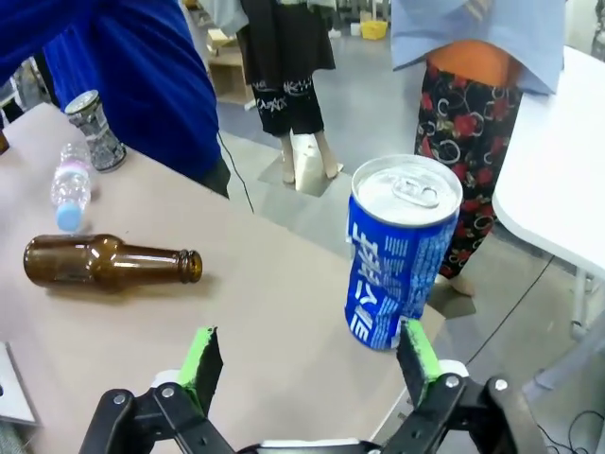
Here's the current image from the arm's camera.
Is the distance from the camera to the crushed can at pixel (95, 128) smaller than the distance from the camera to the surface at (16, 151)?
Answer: Yep.
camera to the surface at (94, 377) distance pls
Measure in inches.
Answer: 8.7
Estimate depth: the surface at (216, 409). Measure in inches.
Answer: 8.1
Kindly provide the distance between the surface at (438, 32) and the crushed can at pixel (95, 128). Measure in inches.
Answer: 22.8
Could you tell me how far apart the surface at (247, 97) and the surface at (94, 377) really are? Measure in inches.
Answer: 105.3
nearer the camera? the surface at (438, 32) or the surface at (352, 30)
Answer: surface at (438, 32)
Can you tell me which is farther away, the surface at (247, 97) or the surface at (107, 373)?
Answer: surface at (247, 97)
